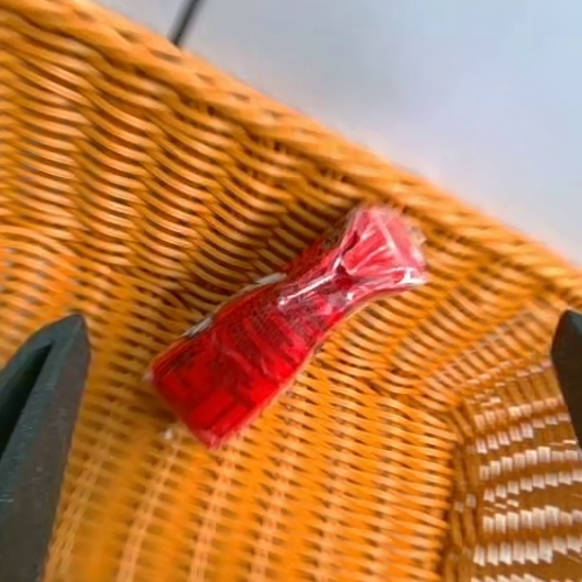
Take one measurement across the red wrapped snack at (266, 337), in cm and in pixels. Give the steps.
Physical size ≈ 9.3 cm
Opposite edges: (175, 411), (412, 221)
Apparent size = √((412 − 175)² + (411 − 221)²) = 304 px
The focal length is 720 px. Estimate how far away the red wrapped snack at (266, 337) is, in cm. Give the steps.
Depth = focal length × physical size ÷ apparent size = 720 × 9.3 ÷ 304 = 22.0 cm
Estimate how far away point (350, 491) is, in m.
0.29
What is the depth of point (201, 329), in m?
0.22
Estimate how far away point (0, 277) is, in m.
0.25
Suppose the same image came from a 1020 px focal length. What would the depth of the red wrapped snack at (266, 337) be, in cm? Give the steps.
Depth = focal length × physical size ÷ apparent size = 1020 × 9.3 ÷ 304 = 31.2 cm
